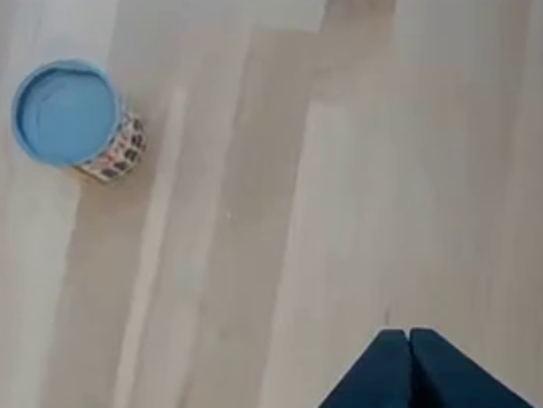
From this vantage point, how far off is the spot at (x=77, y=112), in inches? Depth: 16.1 inches.
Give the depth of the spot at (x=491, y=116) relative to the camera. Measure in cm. Roughly 43.6 centimetres.
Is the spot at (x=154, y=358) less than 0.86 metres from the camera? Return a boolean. true
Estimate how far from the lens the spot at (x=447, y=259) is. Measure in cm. Approximately 42.4 centimetres.
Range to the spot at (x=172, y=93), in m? 0.461 metres.
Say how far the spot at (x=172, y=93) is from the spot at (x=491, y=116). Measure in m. It's about 0.218 metres.
